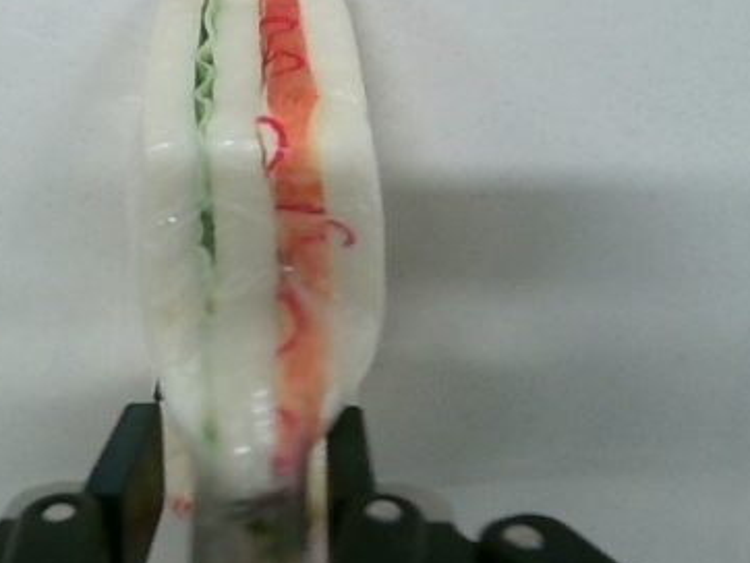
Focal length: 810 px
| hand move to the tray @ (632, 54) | right by 0.102 meters / up by 0.079 meters / forward by 0.070 meters |
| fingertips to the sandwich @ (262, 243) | right by 0.004 meters / up by 0.043 meters / back by 0.002 meters |
